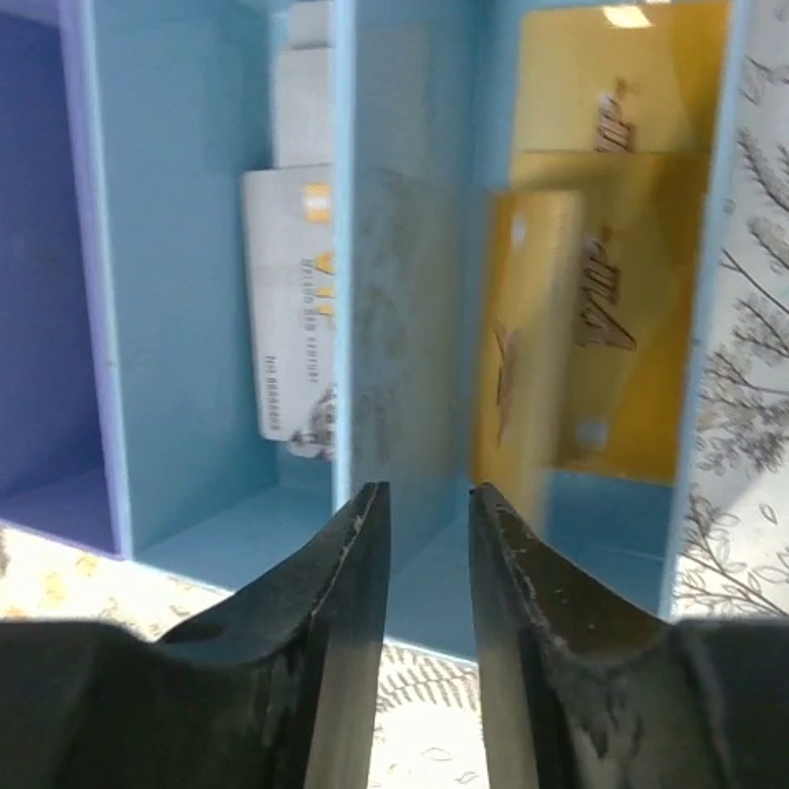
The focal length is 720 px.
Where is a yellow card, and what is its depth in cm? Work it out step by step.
Position in the image: (529, 299)
Edge pixels: (481, 354), (565, 363)
Size in pixels = sqrt((565 - 481)**2 + (363 - 354)**2) = 84 px
Physical size ~ 2.3 cm
Depth = focal length * physical size / size in pixels = 720 * 2.3 / 84 = 19.7 cm
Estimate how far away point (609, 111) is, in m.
0.182
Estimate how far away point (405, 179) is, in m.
0.169
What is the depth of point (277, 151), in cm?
22.0
